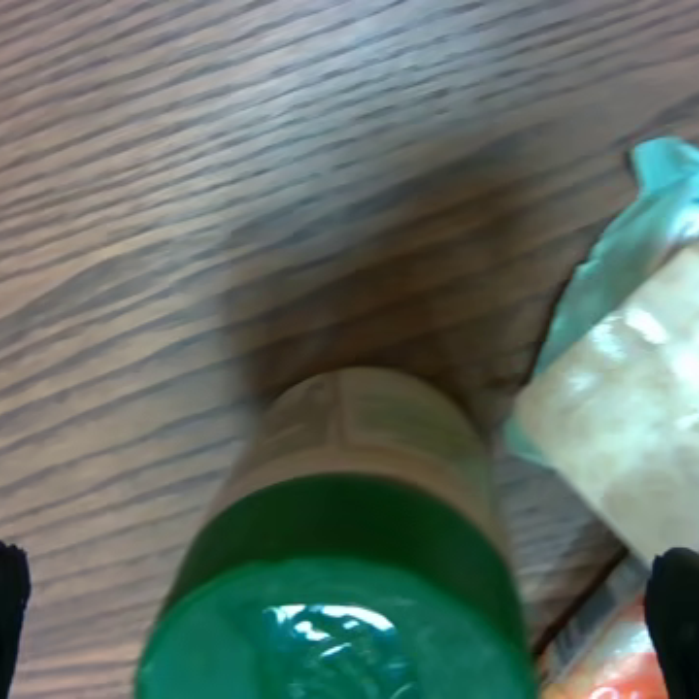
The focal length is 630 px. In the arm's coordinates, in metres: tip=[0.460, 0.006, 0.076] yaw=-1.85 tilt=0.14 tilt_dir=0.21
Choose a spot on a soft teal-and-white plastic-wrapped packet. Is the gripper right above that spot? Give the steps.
Soft teal-and-white plastic-wrapped packet: pixel (698, 195)
Spot straight below the gripper: (348, 578)
Offset right in the picture ≈ 0.073 m
Offset up in the picture ≈ 0.052 m
Picture right, in the arm's axes = (cos(yaw), sin(yaw)) = (cos(-1.85), sin(-1.85)) = (-0.276, -0.961)
Picture up, in the arm's axes = (-sin(yaw), cos(yaw)) = (0.961, -0.276)
Move = offset right × picture right + offset up × picture up = 0.073 × (-0.276, -0.961) + 0.052 × (0.961, -0.276) = (0.030, -0.085) m
Target = tip + move = (0.460, 0.006) + (0.030, -0.085) = (0.490, -0.079) m
Distance to move = √(0.030² + (-0.085)²) = 0.090 m
Lined up (within 0.02 m)? 0.090 ≥ 0.02, so no
